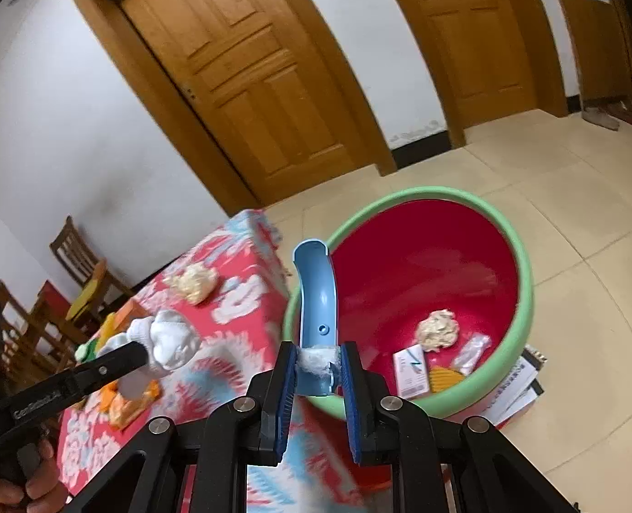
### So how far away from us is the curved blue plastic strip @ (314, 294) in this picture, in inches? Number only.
5.3

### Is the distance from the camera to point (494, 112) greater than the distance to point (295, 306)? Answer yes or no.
Yes.

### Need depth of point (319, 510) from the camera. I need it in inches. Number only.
4.4

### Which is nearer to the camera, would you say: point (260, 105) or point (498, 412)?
point (498, 412)

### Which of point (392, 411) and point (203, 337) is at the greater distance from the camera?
point (203, 337)

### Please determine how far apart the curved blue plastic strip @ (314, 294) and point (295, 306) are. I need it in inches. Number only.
6.7

